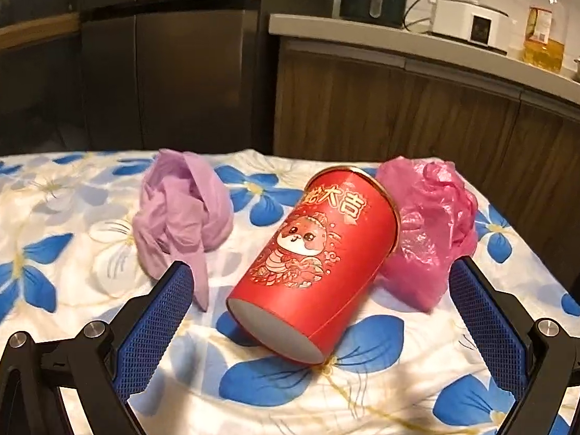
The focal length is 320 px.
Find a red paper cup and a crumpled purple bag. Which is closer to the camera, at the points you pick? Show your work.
Red paper cup: pixel (320, 266), depth ≈ 12.6 cm
Crumpled purple bag: pixel (183, 212), depth ≈ 18.9 cm
Depths: 12.6 < 18.9
Answer: red paper cup
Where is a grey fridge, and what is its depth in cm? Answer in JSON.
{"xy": [190, 1], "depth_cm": 62.6}
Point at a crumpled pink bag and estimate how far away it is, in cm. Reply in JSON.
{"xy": [430, 230], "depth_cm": 18.8}
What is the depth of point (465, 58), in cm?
62.5
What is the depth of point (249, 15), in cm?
63.2
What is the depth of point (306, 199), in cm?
15.8
